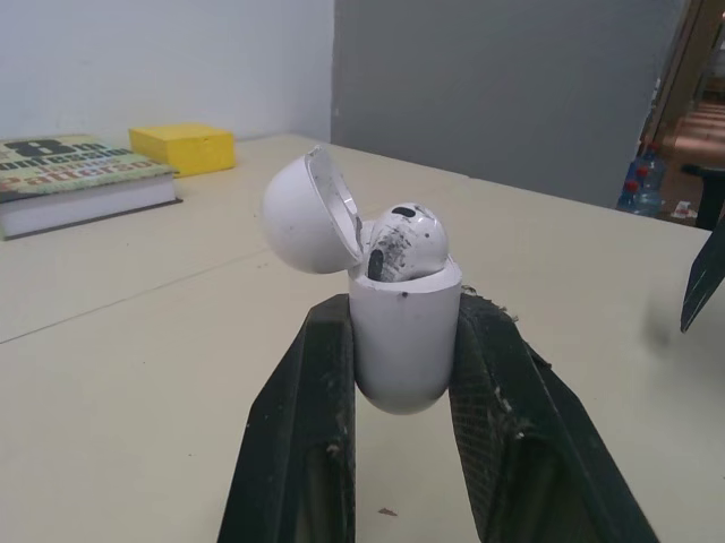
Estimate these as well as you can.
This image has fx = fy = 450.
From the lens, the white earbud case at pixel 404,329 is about 7.4 cm away.
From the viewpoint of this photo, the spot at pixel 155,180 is 43.1 cm away.
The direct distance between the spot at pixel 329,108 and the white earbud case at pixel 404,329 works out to 88.8 cm.
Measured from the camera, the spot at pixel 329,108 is 89.0 cm away.
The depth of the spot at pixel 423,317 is 7.3 cm.
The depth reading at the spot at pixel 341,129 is 89.3 cm.
